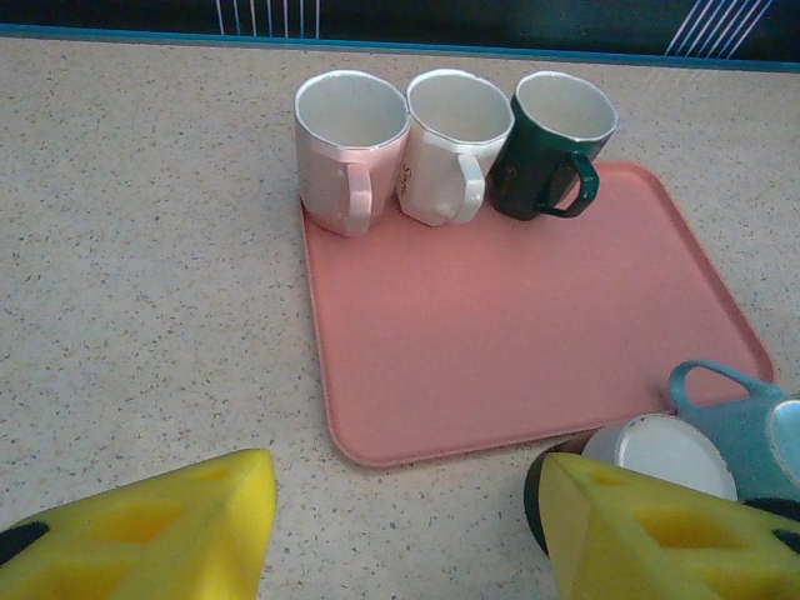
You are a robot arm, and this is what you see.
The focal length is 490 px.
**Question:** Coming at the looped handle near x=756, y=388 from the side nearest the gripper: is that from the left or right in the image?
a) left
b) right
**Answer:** a

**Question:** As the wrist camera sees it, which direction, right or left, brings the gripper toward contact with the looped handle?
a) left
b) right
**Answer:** b

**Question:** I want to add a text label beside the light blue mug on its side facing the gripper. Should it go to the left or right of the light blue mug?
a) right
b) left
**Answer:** b

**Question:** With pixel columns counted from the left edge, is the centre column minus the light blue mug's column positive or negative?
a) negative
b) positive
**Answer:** a

